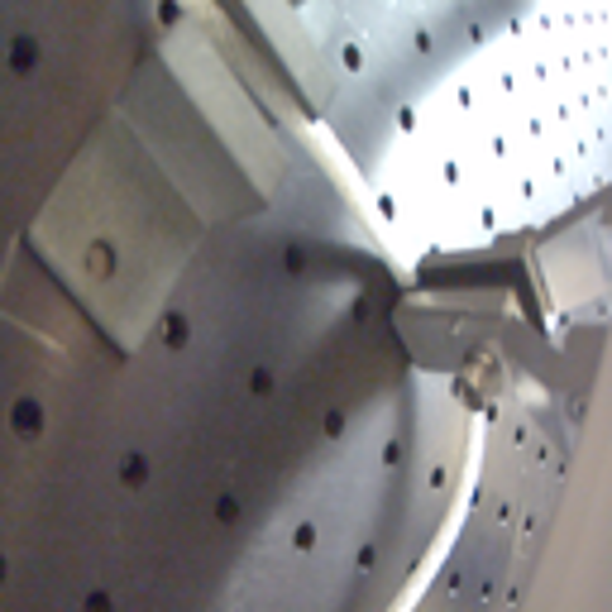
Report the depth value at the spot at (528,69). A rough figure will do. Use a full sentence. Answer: Measured from the camera, the spot at (528,69) is 20 cm away.
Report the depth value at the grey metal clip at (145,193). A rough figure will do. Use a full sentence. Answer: Measured from the camera, the grey metal clip at (145,193) is 10 cm away.
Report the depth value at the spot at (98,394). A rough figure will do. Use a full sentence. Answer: Measured from the camera, the spot at (98,394) is 10 cm away.
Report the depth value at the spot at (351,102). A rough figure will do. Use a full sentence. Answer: Measured from the camera, the spot at (351,102) is 14 cm away.
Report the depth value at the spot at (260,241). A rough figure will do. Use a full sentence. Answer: Measured from the camera, the spot at (260,241) is 12 cm away.
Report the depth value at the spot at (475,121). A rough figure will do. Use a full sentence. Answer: Measured from the camera, the spot at (475,121) is 17 cm away.
